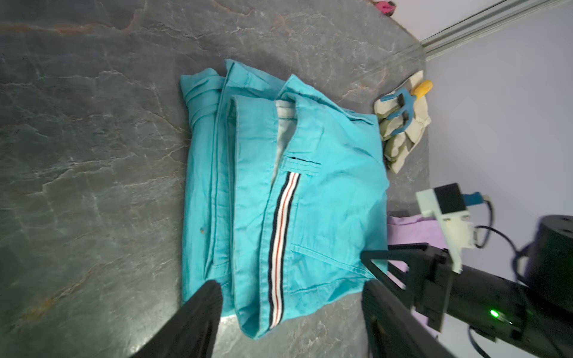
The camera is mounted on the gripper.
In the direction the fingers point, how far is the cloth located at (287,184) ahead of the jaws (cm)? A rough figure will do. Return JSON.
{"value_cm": 12}
